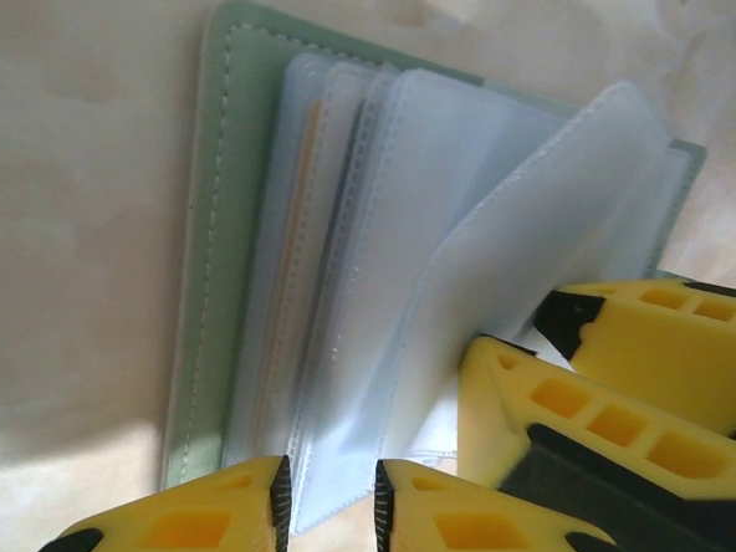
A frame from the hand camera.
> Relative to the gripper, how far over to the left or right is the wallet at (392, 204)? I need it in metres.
0.010 m to the right
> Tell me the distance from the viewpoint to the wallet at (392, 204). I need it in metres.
Approximately 0.089 m
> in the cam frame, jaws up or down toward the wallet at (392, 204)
Up
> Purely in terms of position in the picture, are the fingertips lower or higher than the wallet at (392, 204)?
Lower
